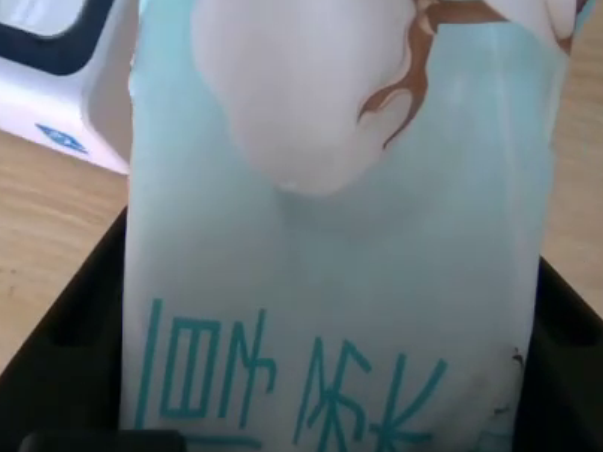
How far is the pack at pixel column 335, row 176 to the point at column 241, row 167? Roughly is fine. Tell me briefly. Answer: Around 15 mm.
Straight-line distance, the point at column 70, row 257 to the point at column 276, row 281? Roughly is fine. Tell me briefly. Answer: Around 148 mm, point to point.
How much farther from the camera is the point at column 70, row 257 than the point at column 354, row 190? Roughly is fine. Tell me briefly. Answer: 116 mm more distance.
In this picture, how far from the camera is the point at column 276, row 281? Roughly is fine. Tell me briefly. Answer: Approximately 77 mm.
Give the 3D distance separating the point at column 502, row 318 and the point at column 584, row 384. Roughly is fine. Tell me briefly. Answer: Just about 15 mm.
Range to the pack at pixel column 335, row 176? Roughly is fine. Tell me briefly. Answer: Looks like 77 mm.
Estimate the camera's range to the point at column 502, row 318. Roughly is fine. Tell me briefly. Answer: Somewhere near 81 mm.
